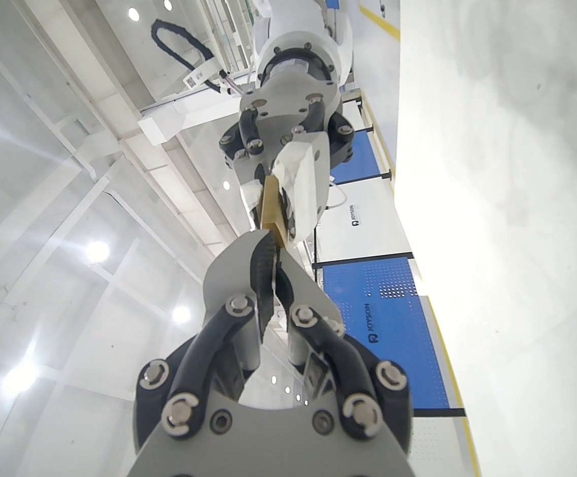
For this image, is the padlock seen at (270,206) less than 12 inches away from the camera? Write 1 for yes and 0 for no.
1
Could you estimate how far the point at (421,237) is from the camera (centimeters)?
55.5
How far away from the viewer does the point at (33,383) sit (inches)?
66.6
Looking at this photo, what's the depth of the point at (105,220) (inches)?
102.0
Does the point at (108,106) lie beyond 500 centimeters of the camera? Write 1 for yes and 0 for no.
0
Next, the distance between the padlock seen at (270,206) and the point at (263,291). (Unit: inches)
1.8
